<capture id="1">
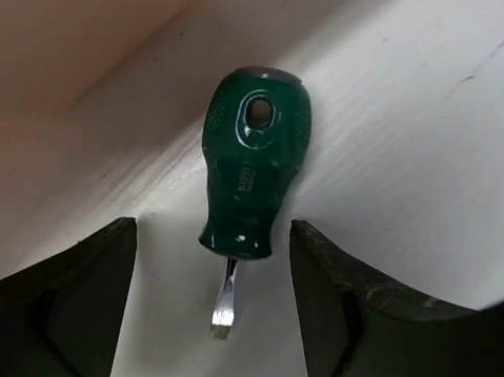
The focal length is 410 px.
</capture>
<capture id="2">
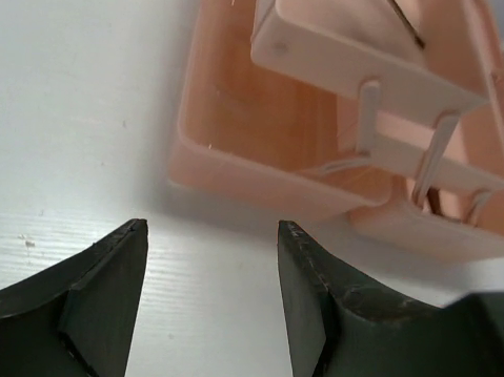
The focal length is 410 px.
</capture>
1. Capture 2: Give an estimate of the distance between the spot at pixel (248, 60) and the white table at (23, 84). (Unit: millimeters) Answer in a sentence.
I get 275 millimeters.
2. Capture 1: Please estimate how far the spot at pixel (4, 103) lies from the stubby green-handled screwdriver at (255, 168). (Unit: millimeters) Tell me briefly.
Estimated: 74 millimeters.
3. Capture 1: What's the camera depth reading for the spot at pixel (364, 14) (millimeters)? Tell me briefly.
146 millimeters or so.
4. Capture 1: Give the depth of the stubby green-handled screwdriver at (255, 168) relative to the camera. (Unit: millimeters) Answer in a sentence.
The depth is 125 millimeters.
